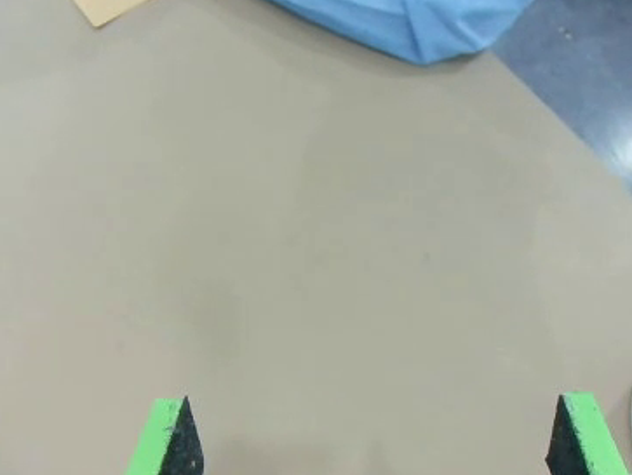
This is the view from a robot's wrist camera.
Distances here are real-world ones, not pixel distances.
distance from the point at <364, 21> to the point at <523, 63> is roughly 51.8 inches
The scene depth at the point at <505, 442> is 18.0 inches.
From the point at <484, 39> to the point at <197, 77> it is 10.6 inches.
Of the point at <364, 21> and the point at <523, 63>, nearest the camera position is the point at <364, 21>.
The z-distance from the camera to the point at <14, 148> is 20.2 inches.
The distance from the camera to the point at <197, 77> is 21.8 inches.
